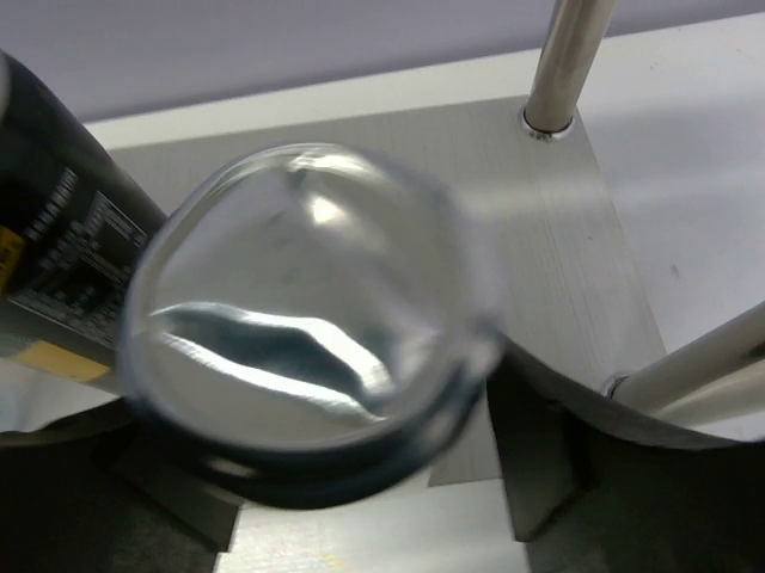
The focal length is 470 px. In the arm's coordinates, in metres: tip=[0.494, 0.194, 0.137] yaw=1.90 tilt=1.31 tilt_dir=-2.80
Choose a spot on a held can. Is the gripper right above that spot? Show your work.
Held can: pixel (305, 310)
Spot straight below the gripper: (375, 342)
Gap right in the image ≈ -0.011 m
Gap up in the image ≈ -0.007 m (measured in the arm's xy plane; from this camera angle, the point appears above the landing spot)
Image right, in the arm's axes = (cos(yaw), sin(yaw)) = (cos(1.90), sin(1.90)) = (-0.323, 0.946)
Image up, in the arm's axes = (-sin(yaw), cos(yaw)) = (-0.946, -0.323)
Move = gap right × image right + gap up × image up = -0.011 × (-0.323, 0.946) + (-0.007) × (-0.946, -0.323) = (0.010, -0.008) m
Target = tip + move = (0.494, 0.194) + (0.010, -0.008) = (0.504, 0.186) m
Length of the move = √(0.010² + (-0.008)²) = 0.013 m
Lined up (within 0.02 m)? 0.013 < 0.02, so yes
